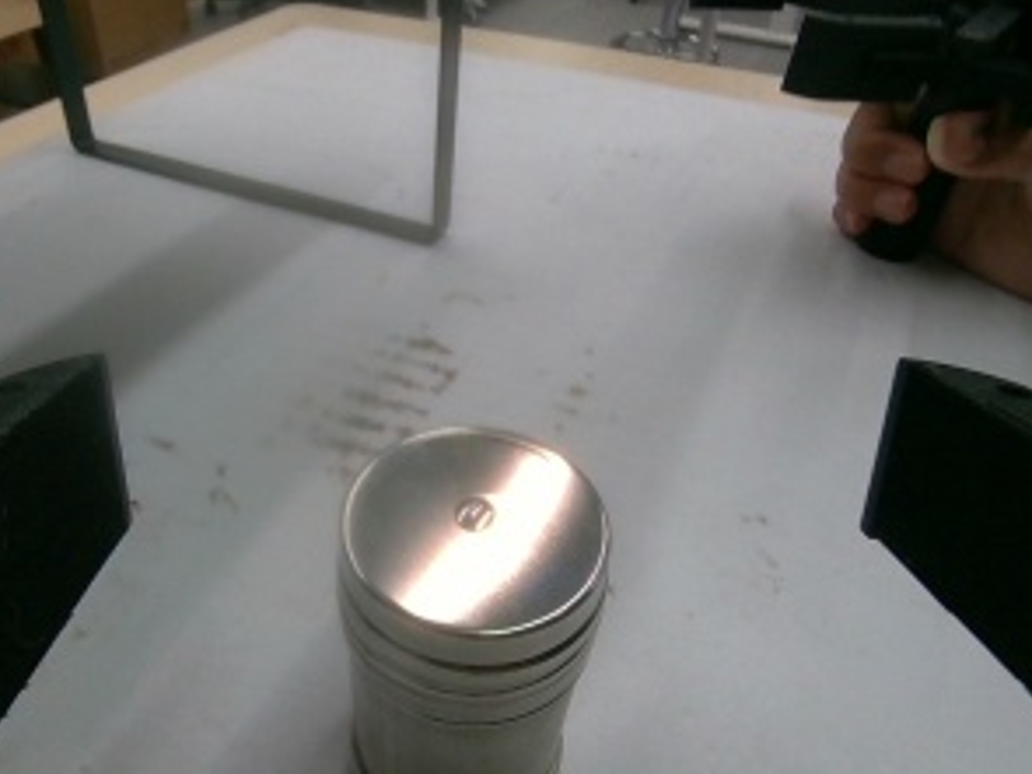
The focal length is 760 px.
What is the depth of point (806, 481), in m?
0.222
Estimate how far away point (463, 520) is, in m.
0.112
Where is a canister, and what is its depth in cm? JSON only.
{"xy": [474, 537], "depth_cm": 10.9}
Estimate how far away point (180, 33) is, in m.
2.605
